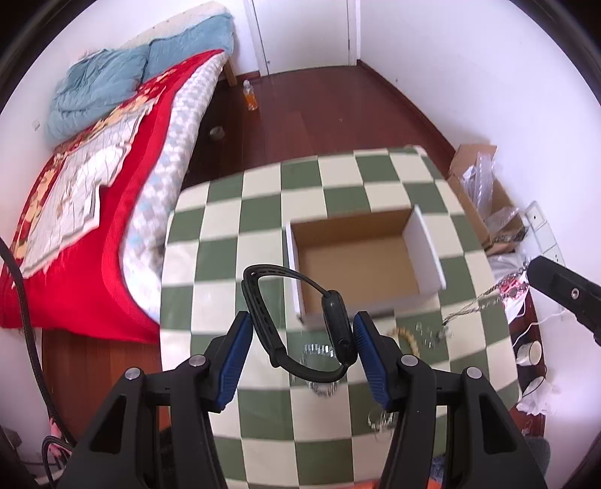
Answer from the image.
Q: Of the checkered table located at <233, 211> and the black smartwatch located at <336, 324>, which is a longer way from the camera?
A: The checkered table.
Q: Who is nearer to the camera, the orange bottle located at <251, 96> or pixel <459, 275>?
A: Pixel <459, 275>.
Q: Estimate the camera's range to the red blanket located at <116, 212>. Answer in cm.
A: 36.9 cm.
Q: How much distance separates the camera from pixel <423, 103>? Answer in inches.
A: 39.8 in.
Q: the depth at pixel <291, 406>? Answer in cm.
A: 25.1 cm.
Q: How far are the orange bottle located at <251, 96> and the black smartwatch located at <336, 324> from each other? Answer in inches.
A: 63.2 in.
